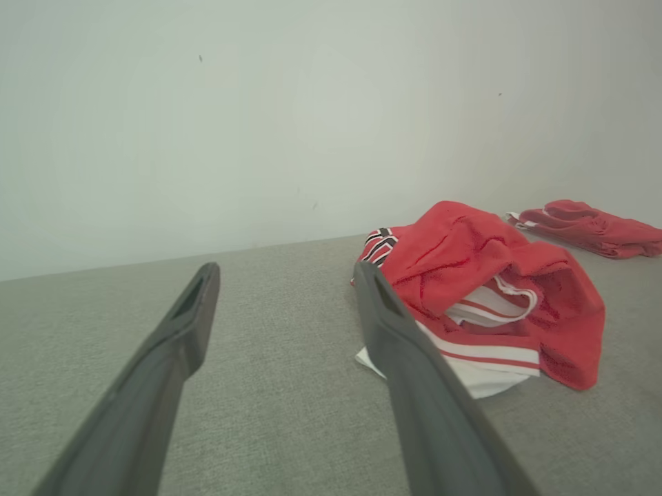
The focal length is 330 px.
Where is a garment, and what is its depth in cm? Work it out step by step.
Pixel: (483, 289)
Edge pixels: (424, 215), (578, 390)
Apparent size = √((578 - 424)² + (390 - 215)²) = 233 px
Actual size ≈ 17.7 cm
Depth = focal length · actual size / apparent size = 330 · 17.7 / 233 = 25.1 cm
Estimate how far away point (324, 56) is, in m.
0.539
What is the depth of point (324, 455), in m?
0.202
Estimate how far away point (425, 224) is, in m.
0.268
